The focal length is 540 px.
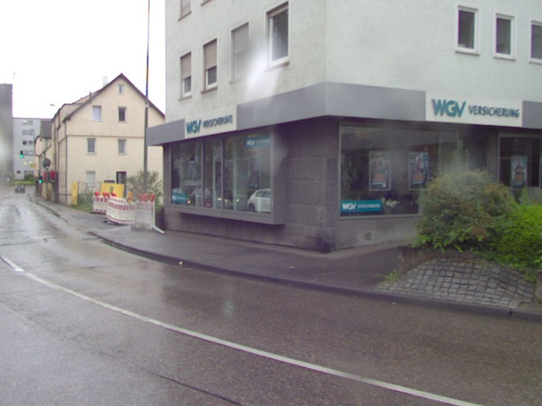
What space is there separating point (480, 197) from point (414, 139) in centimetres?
904

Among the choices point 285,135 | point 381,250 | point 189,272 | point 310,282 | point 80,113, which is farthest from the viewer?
point 80,113

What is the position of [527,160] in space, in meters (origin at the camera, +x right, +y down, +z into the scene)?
(6.94, -1.16, 16.11)

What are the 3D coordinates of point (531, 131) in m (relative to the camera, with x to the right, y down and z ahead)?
(7.02, -1.90, 15.98)

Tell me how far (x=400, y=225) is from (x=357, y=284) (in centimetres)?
471

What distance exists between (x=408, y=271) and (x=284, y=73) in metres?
6.18

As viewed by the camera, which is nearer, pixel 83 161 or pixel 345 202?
pixel 345 202

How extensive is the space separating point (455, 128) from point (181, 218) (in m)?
9.28

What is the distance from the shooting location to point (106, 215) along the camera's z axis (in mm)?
32448

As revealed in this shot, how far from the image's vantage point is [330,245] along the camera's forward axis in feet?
40.3

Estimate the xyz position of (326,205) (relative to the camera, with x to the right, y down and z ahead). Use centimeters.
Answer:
(118, 6, 1227)

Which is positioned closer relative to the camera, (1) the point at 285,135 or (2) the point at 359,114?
(2) the point at 359,114

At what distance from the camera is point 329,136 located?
40.0ft

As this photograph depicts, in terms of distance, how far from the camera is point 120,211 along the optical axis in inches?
1029

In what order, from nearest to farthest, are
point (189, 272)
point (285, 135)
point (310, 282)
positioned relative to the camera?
point (310, 282)
point (189, 272)
point (285, 135)

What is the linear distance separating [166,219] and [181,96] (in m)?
4.46

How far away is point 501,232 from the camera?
8727 millimetres

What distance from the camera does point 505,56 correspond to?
15.5 m

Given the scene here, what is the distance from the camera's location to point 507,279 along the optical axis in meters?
8.34

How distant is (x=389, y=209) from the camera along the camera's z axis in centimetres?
1384

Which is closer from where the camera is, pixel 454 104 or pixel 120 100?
pixel 454 104

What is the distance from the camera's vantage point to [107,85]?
5138 centimetres

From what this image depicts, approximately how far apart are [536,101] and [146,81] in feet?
48.2
